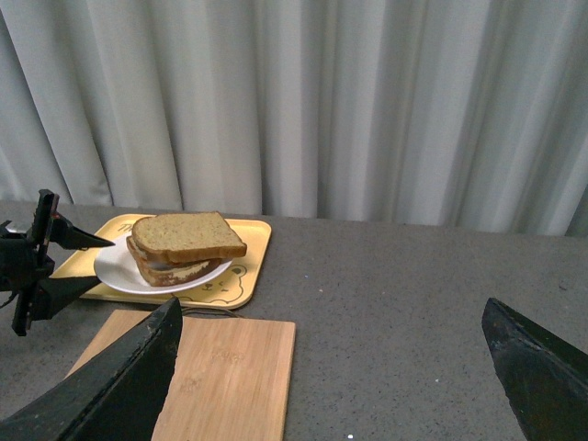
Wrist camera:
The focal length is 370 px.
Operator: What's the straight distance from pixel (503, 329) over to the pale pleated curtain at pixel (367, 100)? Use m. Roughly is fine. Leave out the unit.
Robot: 0.57
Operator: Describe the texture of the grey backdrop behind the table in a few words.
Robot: Vertical pleats or folds
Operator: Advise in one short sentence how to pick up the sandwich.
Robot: Grip it gently from opposite sides so the bread isn't crushed and the layers stay together.
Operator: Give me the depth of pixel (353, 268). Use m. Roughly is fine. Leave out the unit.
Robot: 0.57
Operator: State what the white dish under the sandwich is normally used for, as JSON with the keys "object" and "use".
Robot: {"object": "plate", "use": "holding and serving food"}
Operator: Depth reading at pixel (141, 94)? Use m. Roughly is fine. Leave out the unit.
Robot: 0.60
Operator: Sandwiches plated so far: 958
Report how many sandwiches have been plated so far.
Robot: 958 sandwiches
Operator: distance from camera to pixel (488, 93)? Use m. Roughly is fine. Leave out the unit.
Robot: 0.61
